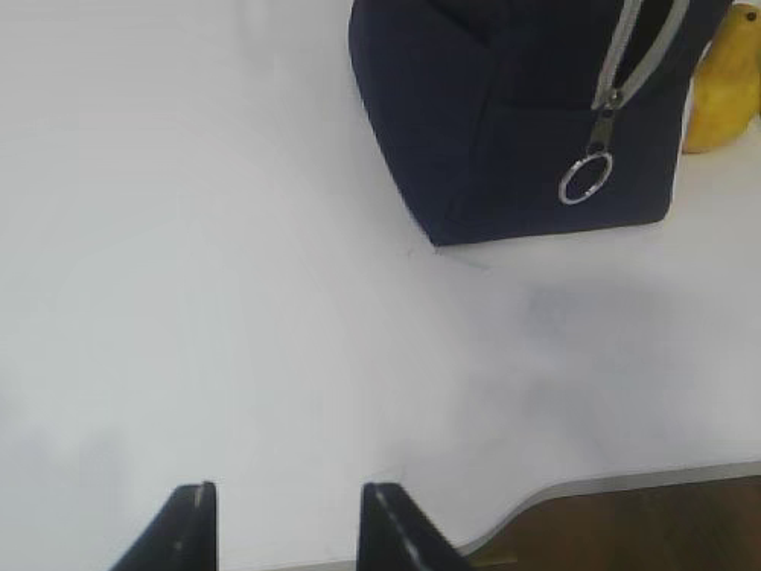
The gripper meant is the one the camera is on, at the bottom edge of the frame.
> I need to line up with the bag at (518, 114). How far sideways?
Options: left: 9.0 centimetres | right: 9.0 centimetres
right: 9.0 centimetres
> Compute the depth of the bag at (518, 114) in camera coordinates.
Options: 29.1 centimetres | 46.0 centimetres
29.1 centimetres
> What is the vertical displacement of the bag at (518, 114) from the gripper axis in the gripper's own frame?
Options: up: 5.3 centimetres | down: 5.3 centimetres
up: 5.3 centimetres
